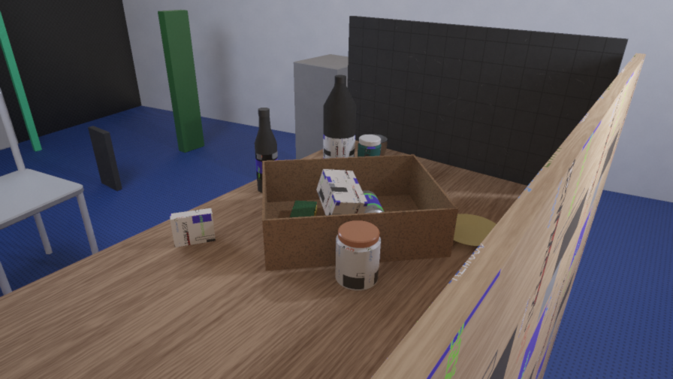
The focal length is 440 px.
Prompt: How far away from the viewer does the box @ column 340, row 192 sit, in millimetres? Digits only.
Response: 959

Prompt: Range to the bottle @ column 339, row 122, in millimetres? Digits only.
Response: 1152

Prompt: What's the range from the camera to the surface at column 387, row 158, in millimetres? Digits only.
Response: 1162

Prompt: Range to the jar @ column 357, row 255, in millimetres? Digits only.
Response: 812

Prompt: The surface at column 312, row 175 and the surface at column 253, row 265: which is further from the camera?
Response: surface at column 312, row 175

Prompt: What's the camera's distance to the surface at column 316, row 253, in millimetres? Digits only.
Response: 907

